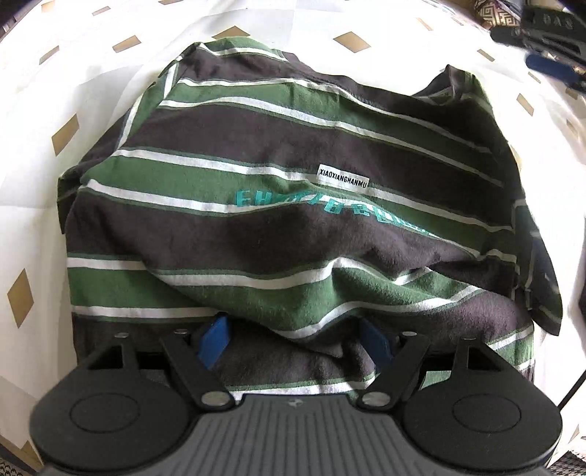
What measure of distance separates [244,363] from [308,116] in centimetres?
17.4

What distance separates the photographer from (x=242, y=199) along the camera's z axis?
0.163 m

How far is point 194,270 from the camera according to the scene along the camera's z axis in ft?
0.481

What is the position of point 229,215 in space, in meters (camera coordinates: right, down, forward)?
(-0.039, -0.023, 0.157)

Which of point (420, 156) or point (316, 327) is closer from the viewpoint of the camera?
point (316, 327)

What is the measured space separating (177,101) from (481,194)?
0.836 feet

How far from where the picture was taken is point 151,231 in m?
0.148

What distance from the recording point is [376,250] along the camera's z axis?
5.60 inches

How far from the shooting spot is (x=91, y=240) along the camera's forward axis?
142 millimetres

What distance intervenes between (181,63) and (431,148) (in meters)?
0.228

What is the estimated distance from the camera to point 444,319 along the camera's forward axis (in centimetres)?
13.9

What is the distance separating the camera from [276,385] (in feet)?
0.496

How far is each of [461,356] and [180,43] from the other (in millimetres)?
435

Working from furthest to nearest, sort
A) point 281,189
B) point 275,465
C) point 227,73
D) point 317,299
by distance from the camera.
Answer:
point 227,73, point 281,189, point 317,299, point 275,465

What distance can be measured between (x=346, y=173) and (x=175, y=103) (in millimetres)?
142

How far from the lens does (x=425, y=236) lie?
16.0 cm

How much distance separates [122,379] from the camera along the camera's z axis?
0.195ft

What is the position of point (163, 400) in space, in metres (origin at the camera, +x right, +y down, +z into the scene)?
(-0.032, 0.036, 0.055)

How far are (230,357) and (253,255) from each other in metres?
0.064

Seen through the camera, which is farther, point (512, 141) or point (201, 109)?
point (512, 141)

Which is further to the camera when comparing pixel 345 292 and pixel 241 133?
pixel 241 133

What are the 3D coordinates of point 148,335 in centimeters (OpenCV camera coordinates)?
(-9.0, 5.0, 14.7)

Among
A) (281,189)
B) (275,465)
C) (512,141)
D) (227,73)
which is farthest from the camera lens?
(512,141)
